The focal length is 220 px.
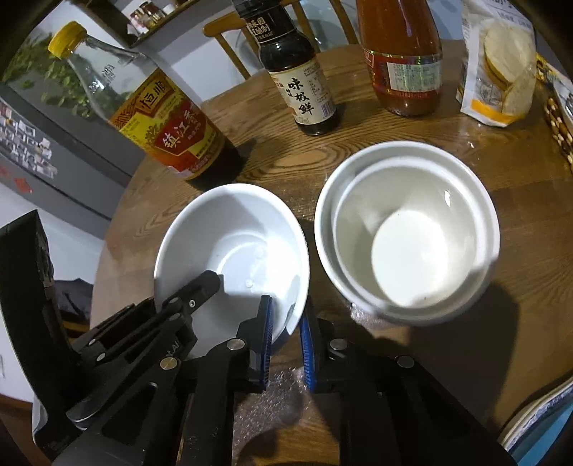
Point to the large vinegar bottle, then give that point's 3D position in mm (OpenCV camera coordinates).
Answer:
(172,136), at (-91, -88, 147)

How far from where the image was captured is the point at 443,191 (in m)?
0.086

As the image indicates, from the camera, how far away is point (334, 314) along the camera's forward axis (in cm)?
13.7

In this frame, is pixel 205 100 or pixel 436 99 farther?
pixel 205 100

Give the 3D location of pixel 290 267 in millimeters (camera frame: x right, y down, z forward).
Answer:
(4, 15, 146)

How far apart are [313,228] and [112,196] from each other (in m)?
1.201

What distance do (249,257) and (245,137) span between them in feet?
0.533

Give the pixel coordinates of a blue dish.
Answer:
(552, 423)

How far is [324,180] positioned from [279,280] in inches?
3.53

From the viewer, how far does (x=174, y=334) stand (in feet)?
0.311

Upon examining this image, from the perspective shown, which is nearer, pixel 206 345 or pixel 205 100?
pixel 206 345

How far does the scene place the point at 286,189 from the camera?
0.189m

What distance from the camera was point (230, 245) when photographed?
0.171 metres

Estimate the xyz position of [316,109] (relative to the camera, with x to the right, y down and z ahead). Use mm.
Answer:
(28, -118, 165)

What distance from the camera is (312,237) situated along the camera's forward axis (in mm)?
162

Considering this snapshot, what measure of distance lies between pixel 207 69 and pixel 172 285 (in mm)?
1250

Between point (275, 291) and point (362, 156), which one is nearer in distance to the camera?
point (362, 156)

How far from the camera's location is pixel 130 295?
0.243m

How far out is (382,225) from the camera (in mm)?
134
